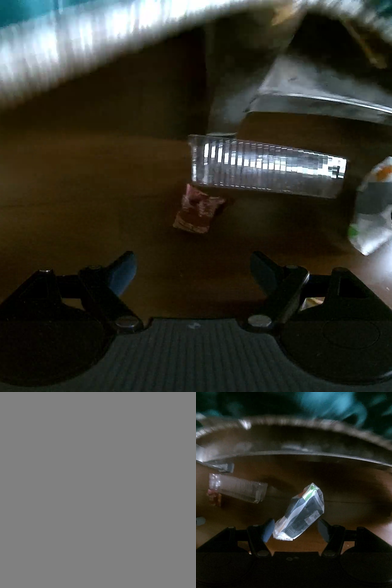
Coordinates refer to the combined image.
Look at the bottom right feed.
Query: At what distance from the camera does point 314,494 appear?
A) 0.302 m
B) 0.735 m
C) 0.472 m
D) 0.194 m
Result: D)
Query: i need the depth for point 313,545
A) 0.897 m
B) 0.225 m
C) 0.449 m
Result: B)
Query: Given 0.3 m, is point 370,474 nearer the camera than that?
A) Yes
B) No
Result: A)
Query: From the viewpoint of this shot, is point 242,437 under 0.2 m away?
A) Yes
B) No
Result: A)
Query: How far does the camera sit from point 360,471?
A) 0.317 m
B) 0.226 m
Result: B)
